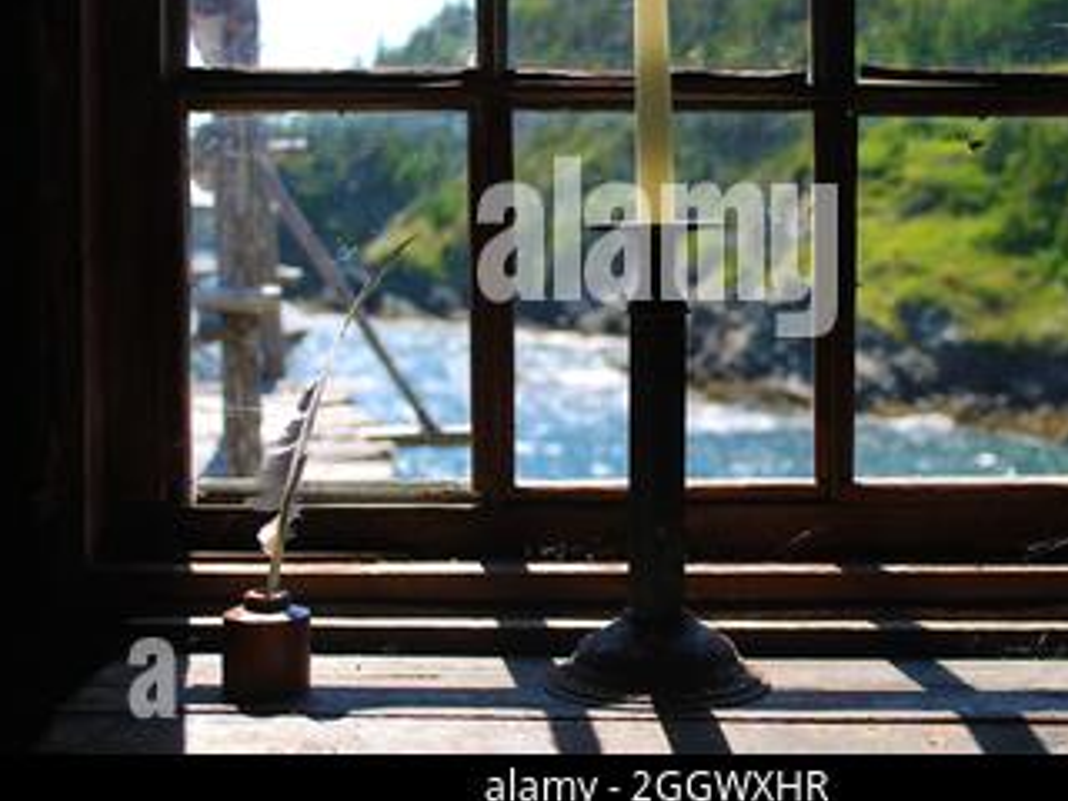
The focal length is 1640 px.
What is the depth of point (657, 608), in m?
1.300
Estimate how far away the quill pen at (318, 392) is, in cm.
142.3
